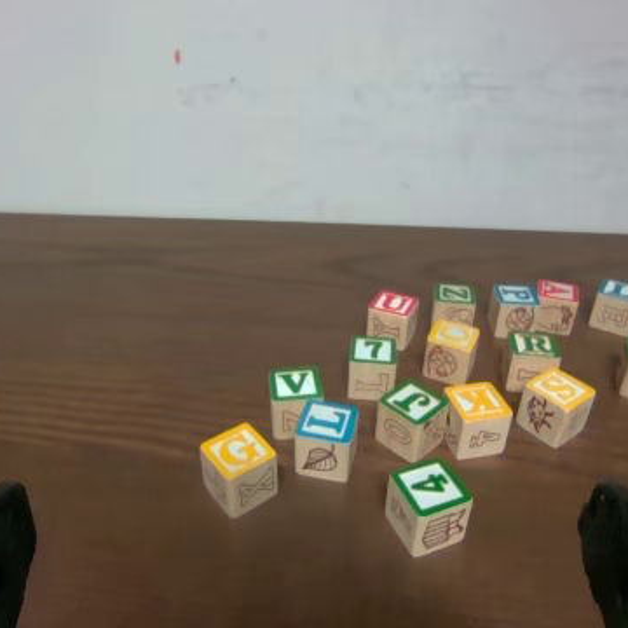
How far forward until the jaws are level with the blue-lettered cube at column 327, row 435 (cm)? Answer: 17.0
Gripper needs to go left or right to reach the blue-lettered cube at column 327, row 435? Answer: right
